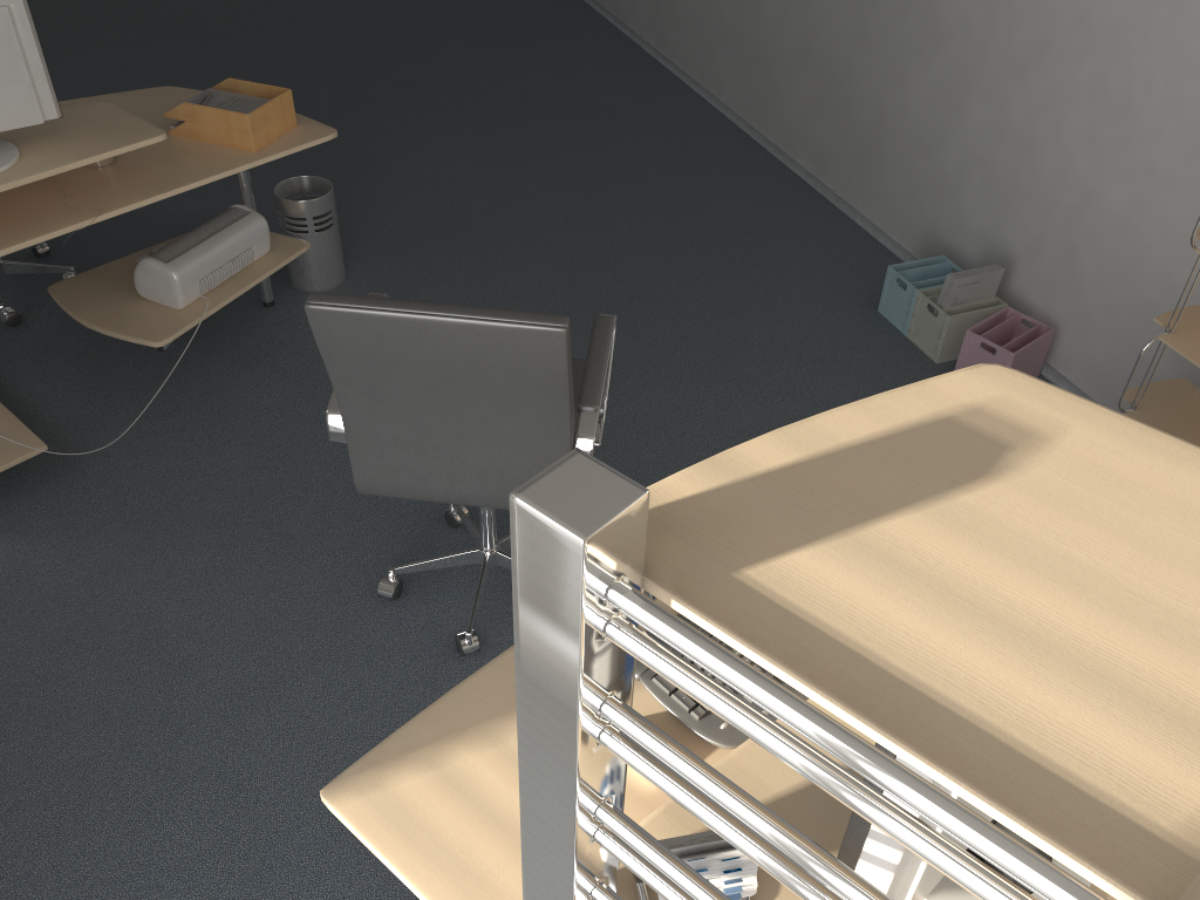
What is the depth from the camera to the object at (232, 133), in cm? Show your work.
Opposite edges: (170, 130), (288, 131)
True span across the line of sight: about 36.6 cm
Span in the image = sqrt((288 - 170)^2 + (131 - 130)^2) = 118 px
Focal length: about 1040 px
Distance = focal length * true span / span in the image = 1040 * 36.6 / 118 = 322.6 cm
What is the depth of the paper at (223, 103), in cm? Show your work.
Opposite edges: (188, 100), (268, 100)
True span across the line of sight: about 24.8 cm
Span in the image = 268 - 188 = 80 px
Distance = focal length * true span / span in the image = 1040 * 24.8 / 80 = 322.4 cm
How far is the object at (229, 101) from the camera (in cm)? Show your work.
Opposite edges: (165, 113), (294, 112)
True span across the line of sight: about 39.3 cm
Span in the image = sqrt((294 - 165)^2 + (113 - 112)^2) = 129 px
Distance = focal length * true span / span in the image = 1040 * 39.3 / 129 = 316.8 cm
